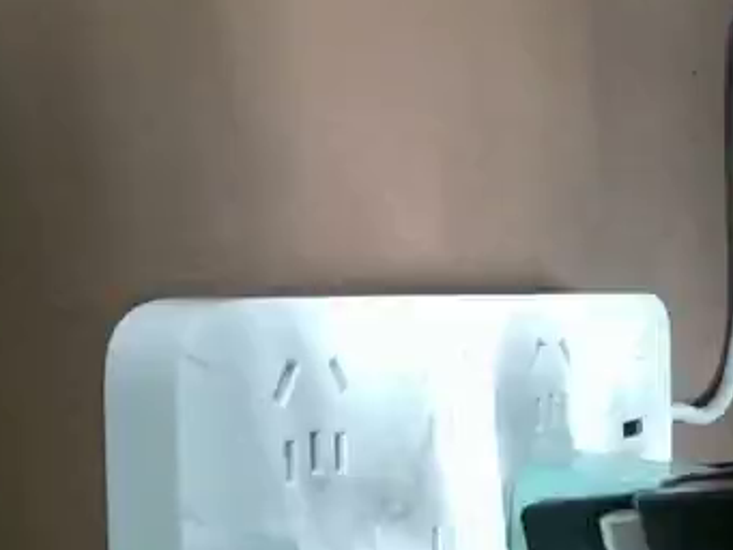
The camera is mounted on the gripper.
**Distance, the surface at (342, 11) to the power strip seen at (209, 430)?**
11.4 centimeters.

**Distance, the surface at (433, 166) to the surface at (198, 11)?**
7.9 centimeters.

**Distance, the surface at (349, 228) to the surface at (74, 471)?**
8.8 centimeters.

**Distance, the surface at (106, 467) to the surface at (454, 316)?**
8.2 centimeters.

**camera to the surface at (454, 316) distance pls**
19.0 centimeters.

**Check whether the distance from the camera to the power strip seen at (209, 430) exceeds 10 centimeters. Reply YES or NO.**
YES.

